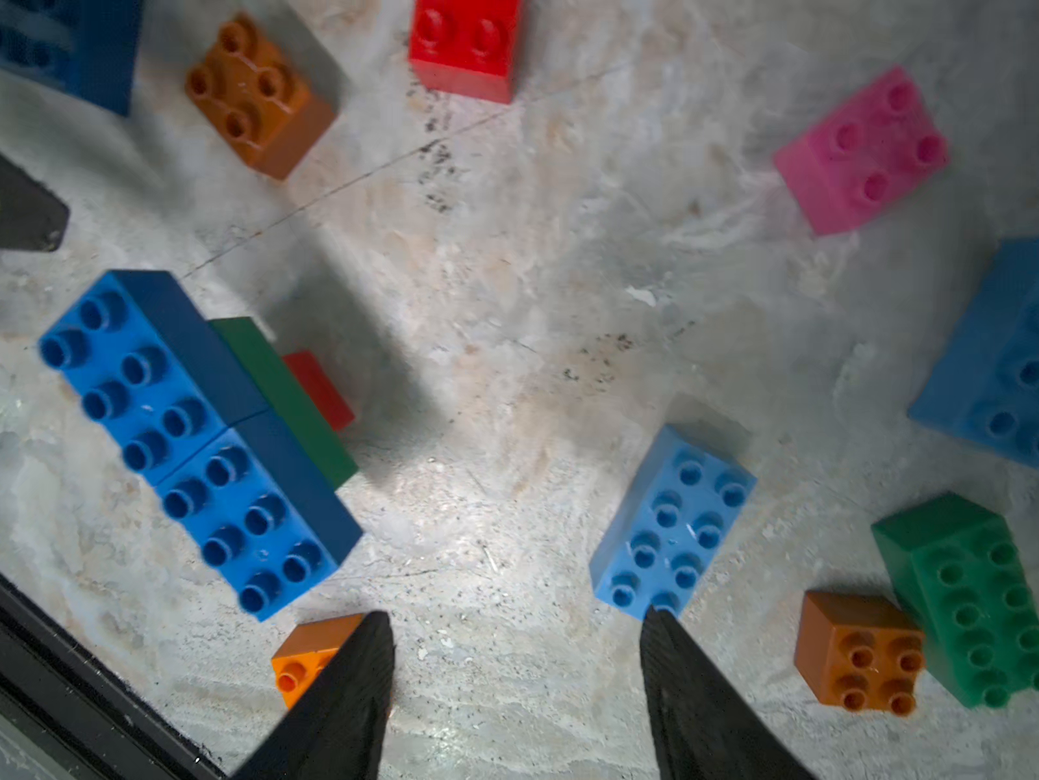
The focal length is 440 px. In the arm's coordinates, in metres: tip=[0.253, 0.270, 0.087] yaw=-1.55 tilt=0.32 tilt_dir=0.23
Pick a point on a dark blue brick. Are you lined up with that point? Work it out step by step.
Dark blue brick: at (65, 44)
Going straight down, the gripper lands at: (520, 486)
Error right in the picture ≈ -0.152 m
Error up in the picture ≈ 0.145 m
Picture right, in the arm's axes = (cos(yaw), sin(yaw)) = (cos(-1.55), sin(-1.55)) = (0.021, -1.000)
Picture up, in the arm's axes = (-sin(yaw), cos(yaw)) = (1.000, 0.021)
Move = error right × picture right + error up × picture up = -0.152 × (0.021, -1.000) + 0.145 × (1.000, 0.021) = (0.142, 0.155) m
Goal = tip + move = (0.253, 0.270) + (0.142, 0.155) = (0.395, 0.425) m
Distance to move = √(0.142² + 0.155²) = 0.210 m
Lined up (within 0.02 m)? 0.210 ≥ 0.02, so no
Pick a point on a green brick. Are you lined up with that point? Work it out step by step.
Green brick: at (948, 548)
Going straight down, the gripper lands at: (520, 486)
Error right in the picture ≈ 0.149 m
Error up in the picture ≈ -0.009 m
Picture right, in the arm's axes = (cos(yaw), sin(yaw)) = (cos(-1.55), sin(-1.55)) = (0.021, -1.000)
Picture up, in the arm's axes = (-sin(yaw), cos(yaw)) = (1.000, 0.021)
Move = error right × picture right + error up × picture up = 0.149 × (0.021, -1.000) + (-0.009) × (1.000, 0.021) = (-0.006, -0.149) m
Goal = tip + move = (0.253, 0.270) + (-0.006, -0.149) = (0.247, 0.121) m
Distance to move = √((-0.006)² + (-0.149)²) = 0.149 m
Lined up (within 0.02 m)? 0.149 ≥ 0.02, so no
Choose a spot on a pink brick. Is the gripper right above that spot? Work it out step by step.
Pink brick: at (875, 150)
Going straight down, the gripper lands at: (520, 486)
Error right in the picture ≈ 0.104 m
Error up in the picture ≈ 0.111 m
Picture right, in the arm's axes = (cos(yaw), sin(yaw)) = (cos(-1.55), sin(-1.55)) = (0.021, -1.000)
Picture up, in the arm's axes = (-sin(yaw), cos(yaw)) = (1.000, 0.021)
Move = error right × picture right + error up × picture up = 0.104 × (0.021, -1.000) + 0.111 × (1.000, 0.021) = (0.113, -0.102) m
Goal = tip + move = (0.253, 0.270) + (0.113, -0.102) = (0.366, 0.168) m
Distance to move = √(0.113² + (-0.102)²) = 0.152 m
Lined up (within 0.02 m)? 0.152 ≥ 0.02, so no
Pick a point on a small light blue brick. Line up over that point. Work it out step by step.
Small light blue brick: at (688, 491)
Going straight down, the gripper lands at: (520, 486)
Error right in the picture ≈ 0.059 m
Error up in the picture ≈ 0.008 m
Picture right, in the arm's axes = (cos(yaw), sin(yaw)) = (cos(-1.55), sin(-1.55)) = (0.021, -1.000)
Picture up, in the arm's axes = (-sin(yaw), cos(yaw)) = (1.000, 0.021)
Move = error right × picture right + error up × picture up = 0.059 × (0.021, -1.000) + 0.008 × (1.000, 0.021) = (0.009, -0.059) m
Goal = tip + move = (0.253, 0.270) + (0.009, -0.059) = (0.262, 0.211) m
Distance to move = √(0.009² + (-0.059)²) = 0.060 m
Lined up before the move (within 0.02 m)? 0.060 ≥ 0.02, so no
